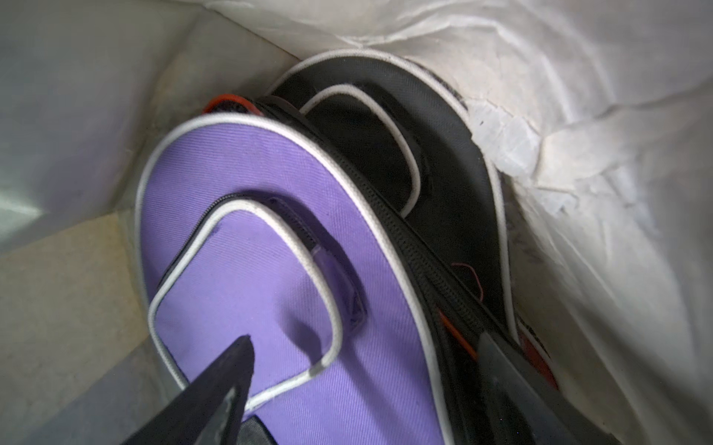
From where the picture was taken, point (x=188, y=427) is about 6.8cm away.
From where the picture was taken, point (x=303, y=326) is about 11.0cm away.
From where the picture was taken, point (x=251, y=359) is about 9.5cm away.
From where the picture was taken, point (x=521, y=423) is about 7.1cm away.
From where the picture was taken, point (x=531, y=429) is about 6.6cm away.
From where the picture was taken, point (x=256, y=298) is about 12.0cm away.
